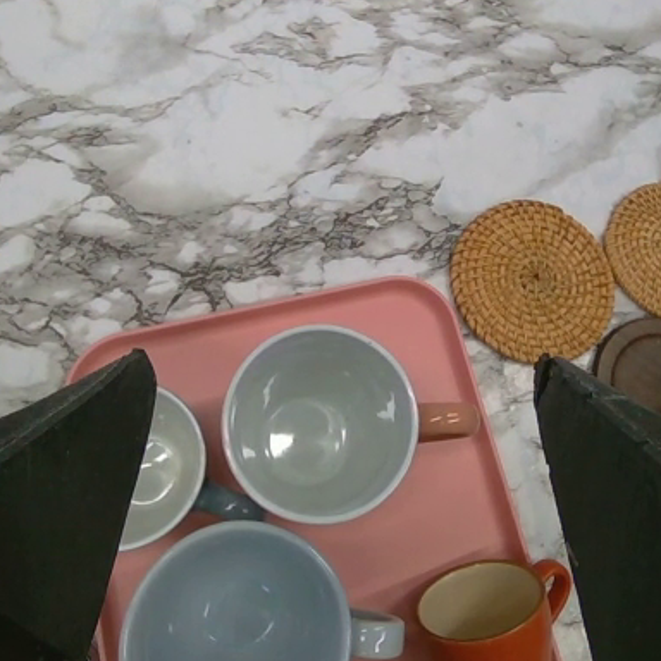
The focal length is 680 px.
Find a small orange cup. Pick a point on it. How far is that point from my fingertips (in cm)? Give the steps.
Where the fingertips would meet: at (342, 374), depth ≈ 14.9 cm
Small orange cup: at (488, 615), depth ≈ 33.1 cm
Ahead = object depth - fingertip depth = 33.1 - 14.9 = 18.2 cm
Right of the fingertips ≈ 6.4 cm
Down from the fingertips ≈ 14.3 cm
Distance = sqrt(ahead^2 + right^2 + down^2) = sqrt(18.2^2 + 6.4^2 + 14.3^2) = 24.0 cm
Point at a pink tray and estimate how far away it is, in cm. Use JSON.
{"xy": [448, 517], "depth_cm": 37.1}
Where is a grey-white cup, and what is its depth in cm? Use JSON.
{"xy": [241, 611], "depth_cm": 30.2}
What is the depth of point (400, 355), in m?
0.395
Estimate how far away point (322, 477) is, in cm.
30.4
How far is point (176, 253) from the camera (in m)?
0.397
